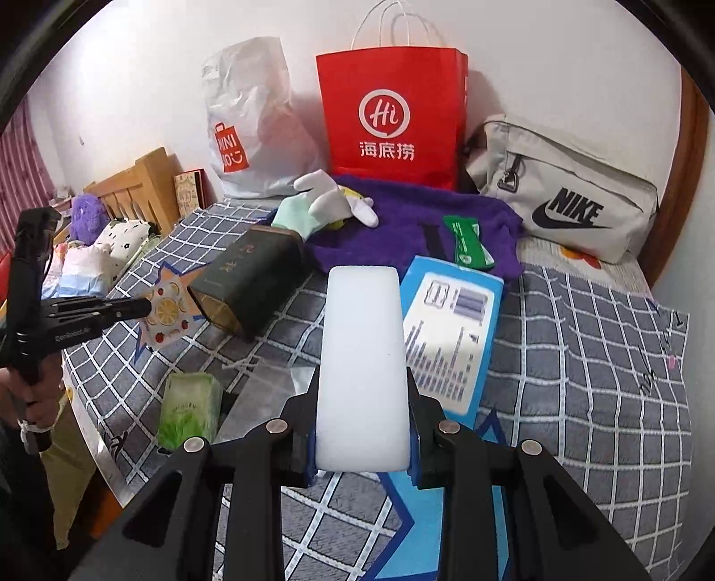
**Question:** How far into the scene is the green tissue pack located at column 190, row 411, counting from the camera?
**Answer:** About 193 millimetres.

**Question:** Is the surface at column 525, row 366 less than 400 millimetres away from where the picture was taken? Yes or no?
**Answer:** yes

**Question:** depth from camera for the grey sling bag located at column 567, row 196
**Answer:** 302 millimetres, roughly.

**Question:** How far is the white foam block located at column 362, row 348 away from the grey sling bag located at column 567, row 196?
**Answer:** Just about 407 millimetres.

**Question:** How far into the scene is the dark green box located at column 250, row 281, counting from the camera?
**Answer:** 249 millimetres.

